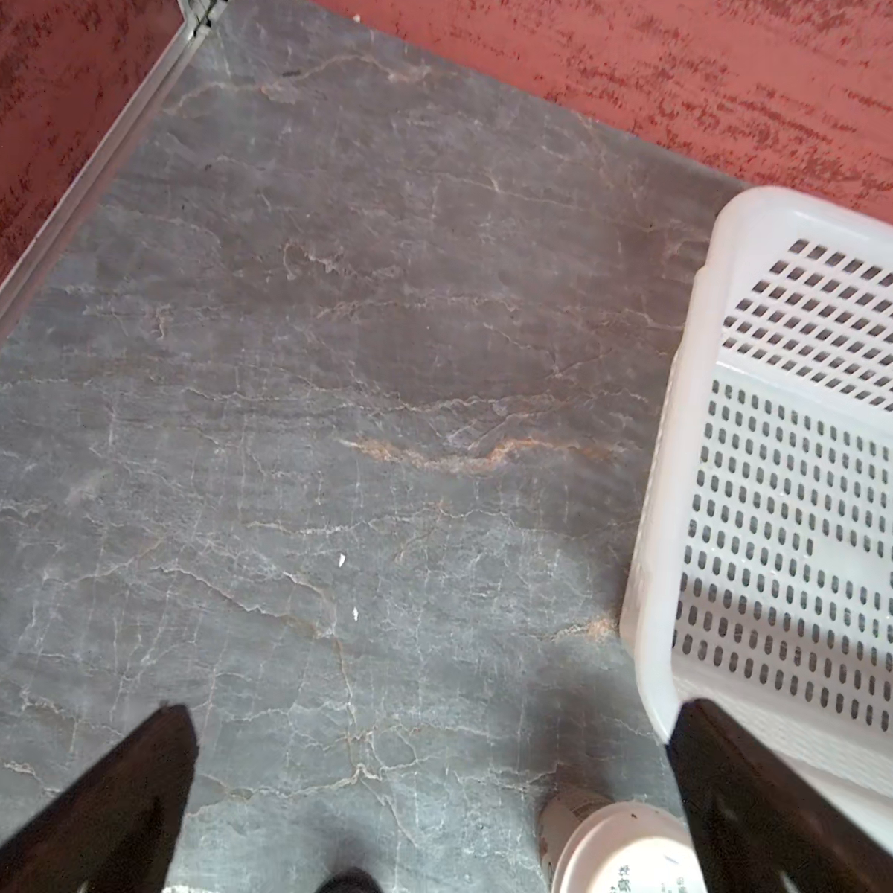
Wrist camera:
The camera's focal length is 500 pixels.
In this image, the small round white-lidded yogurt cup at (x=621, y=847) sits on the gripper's right.
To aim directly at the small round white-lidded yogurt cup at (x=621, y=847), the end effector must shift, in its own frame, down.
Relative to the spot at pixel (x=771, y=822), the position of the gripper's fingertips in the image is higher.
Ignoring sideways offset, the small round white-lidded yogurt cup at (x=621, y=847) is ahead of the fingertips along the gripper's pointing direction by 4.5 centimetres.
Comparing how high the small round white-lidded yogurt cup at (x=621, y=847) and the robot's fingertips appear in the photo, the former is lower.
